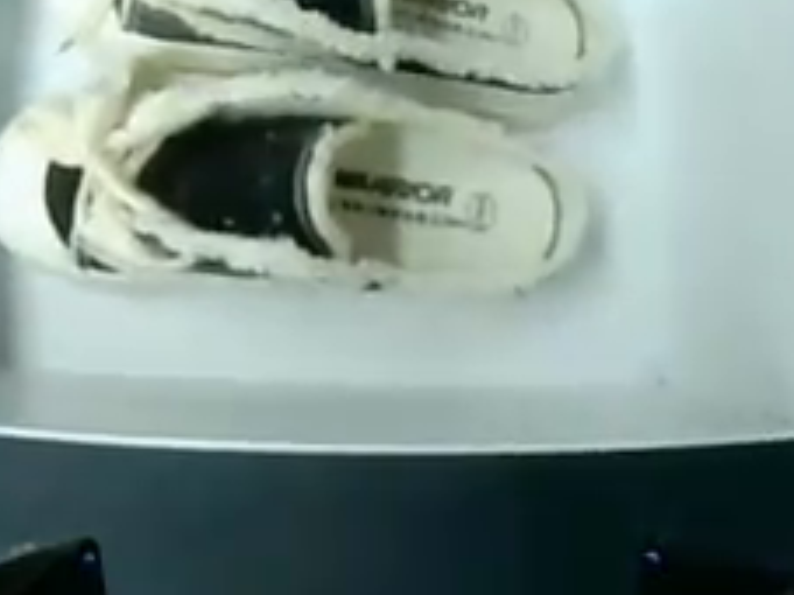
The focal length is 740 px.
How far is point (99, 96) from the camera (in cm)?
25.7
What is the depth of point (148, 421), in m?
0.23
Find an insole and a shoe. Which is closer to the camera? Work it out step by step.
Insole: at (435, 204), depth ≈ 31.4 cm
Shoe: at (264, 180), depth ≈ 26.5 cm
Compare the depths: 26.5 < 31.4
Answer: shoe
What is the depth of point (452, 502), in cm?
34.8
